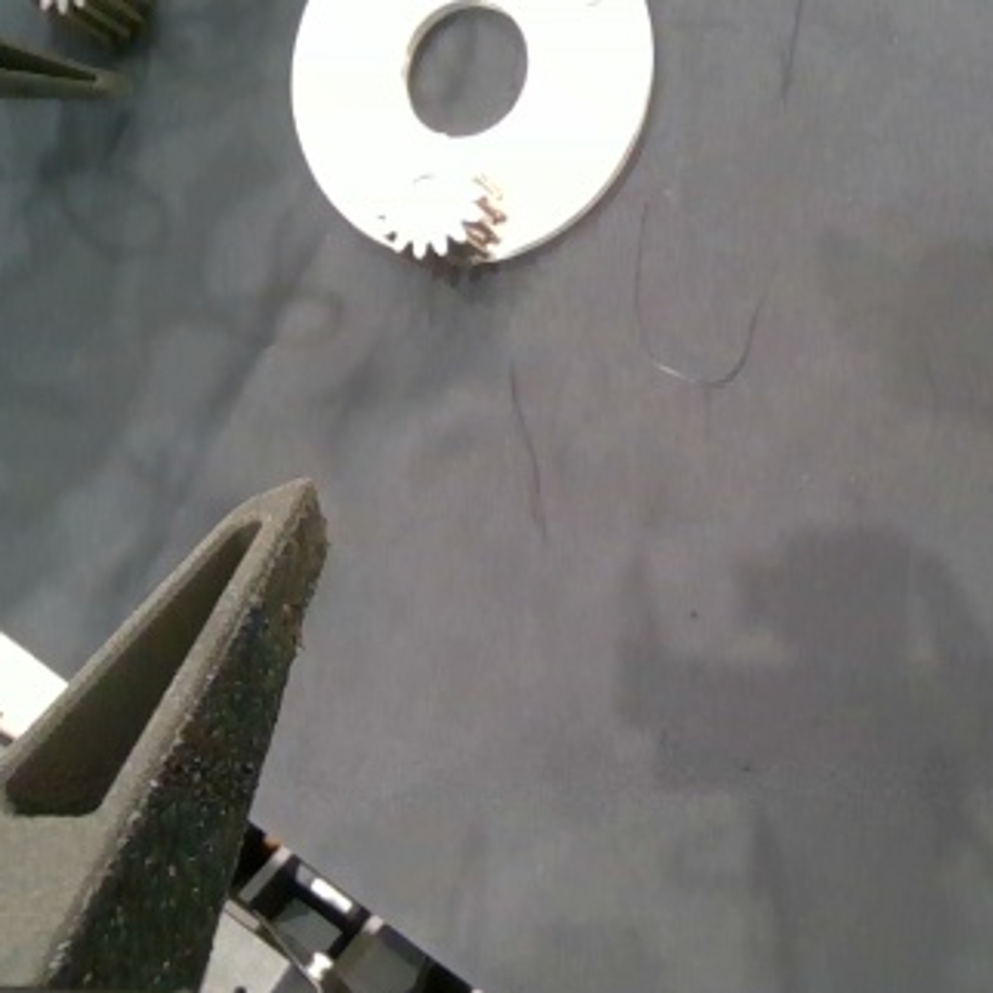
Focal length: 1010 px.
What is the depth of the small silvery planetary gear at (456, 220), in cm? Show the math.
Physical size ≈ 4.3 cm
Opposite edges: (380, 215), (500, 224)
Size in pixels = √((500 − 380)² + (224 − 215)²) = 120 px
Distance = focal length × physical size / size in pixels = 1010 × 4.3 / 120 = 36.2 cm
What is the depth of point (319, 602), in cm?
38.8
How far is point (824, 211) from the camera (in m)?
0.344
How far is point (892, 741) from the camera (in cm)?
34.4
